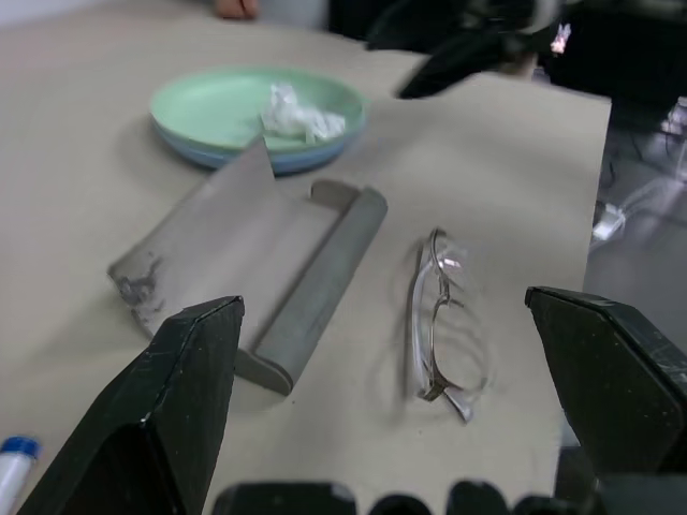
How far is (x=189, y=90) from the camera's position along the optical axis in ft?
1.35

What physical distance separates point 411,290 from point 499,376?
0.230 ft

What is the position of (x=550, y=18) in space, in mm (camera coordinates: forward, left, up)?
(299, -147, 174)

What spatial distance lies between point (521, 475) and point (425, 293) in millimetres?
108

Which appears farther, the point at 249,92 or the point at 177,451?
the point at 249,92

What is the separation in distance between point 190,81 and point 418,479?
405 millimetres

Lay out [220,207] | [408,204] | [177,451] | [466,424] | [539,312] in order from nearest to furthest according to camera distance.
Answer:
[177,451]
[539,312]
[466,424]
[220,207]
[408,204]

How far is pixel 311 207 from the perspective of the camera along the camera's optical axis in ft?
0.99

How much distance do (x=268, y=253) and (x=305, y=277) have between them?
40mm

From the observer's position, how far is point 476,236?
30.3 cm

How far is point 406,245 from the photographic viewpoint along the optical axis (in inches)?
11.39

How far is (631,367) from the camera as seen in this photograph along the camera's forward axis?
0.07 meters

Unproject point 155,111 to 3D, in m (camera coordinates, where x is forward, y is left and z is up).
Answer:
(0.358, 0.161, 0.128)

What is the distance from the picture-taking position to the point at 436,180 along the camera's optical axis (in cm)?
35.1

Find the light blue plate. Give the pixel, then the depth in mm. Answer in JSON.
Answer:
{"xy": [204, 144], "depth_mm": 323}

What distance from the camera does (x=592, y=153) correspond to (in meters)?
0.42

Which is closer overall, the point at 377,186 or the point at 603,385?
the point at 603,385

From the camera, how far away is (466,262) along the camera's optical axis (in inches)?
11.06
